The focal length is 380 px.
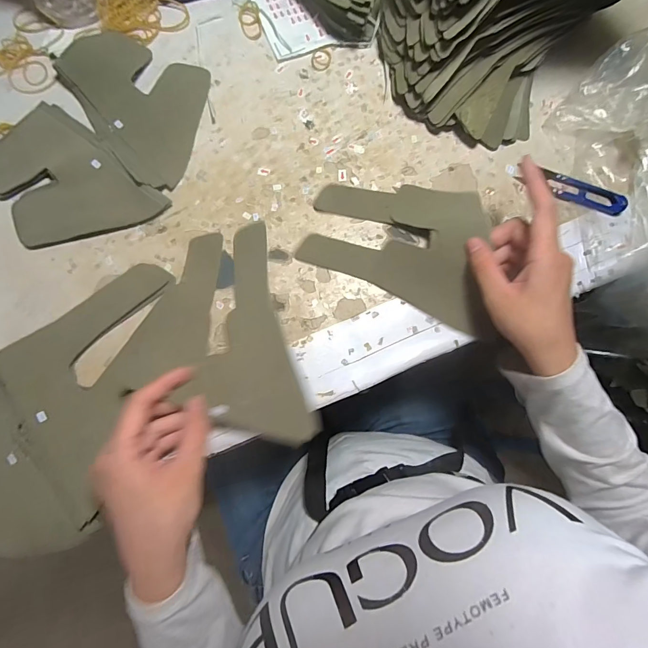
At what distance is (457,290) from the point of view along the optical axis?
0.33 meters

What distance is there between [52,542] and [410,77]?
1.600 feet

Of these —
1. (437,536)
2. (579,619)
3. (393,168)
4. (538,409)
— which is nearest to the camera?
(579,619)

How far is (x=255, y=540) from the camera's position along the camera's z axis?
0.49m

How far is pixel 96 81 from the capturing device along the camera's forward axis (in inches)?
13.83

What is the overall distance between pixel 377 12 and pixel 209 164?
0.719 feet

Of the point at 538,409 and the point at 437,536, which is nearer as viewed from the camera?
the point at 437,536

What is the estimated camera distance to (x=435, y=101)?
34.4cm

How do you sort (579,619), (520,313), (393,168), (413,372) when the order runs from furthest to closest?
(413,372)
(393,168)
(520,313)
(579,619)

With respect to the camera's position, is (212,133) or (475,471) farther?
(475,471)

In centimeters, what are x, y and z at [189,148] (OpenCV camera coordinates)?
(-12.6, -16.5, 35.7)

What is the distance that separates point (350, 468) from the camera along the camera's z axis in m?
0.40

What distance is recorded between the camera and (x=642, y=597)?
0.17 m

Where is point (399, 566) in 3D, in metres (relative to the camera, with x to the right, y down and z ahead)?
(0.042, 0.135, 0.216)

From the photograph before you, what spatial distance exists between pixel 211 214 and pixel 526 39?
323 millimetres

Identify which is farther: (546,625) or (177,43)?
(177,43)

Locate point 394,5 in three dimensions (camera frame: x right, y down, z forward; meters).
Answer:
(0.063, -0.283, 0.325)

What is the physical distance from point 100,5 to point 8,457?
41.2 centimetres

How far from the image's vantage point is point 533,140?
360 mm

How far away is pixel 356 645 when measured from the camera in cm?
18.9

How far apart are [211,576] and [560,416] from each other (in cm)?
29.8

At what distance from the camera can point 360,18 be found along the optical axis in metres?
0.34

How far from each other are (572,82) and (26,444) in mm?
586
